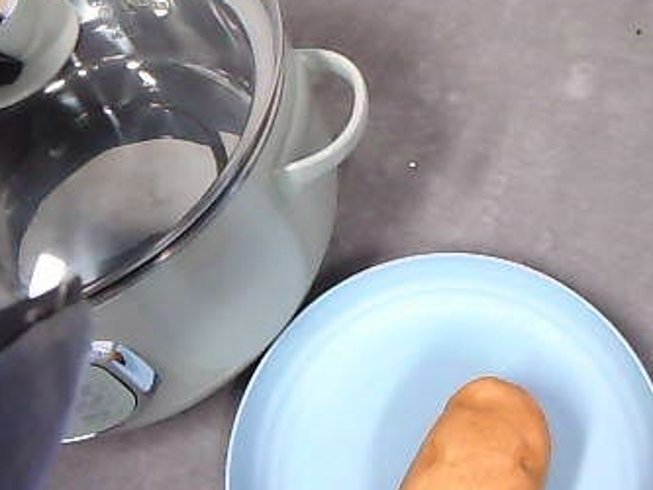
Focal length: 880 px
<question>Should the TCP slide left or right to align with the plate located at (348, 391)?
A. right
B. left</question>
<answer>B.</answer>
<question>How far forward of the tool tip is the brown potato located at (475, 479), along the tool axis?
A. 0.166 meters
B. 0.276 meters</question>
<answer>A.</answer>
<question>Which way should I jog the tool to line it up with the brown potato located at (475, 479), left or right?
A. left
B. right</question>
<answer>B.</answer>
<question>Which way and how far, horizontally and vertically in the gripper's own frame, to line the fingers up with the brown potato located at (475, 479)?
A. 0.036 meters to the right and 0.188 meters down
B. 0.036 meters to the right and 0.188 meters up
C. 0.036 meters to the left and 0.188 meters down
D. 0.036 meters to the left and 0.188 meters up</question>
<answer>A.</answer>
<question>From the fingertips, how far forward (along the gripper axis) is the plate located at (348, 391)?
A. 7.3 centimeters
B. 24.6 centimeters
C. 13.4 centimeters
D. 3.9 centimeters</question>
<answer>B.</answer>
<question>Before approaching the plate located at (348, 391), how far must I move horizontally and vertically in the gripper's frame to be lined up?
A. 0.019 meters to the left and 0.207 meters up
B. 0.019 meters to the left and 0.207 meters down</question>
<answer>B.</answer>
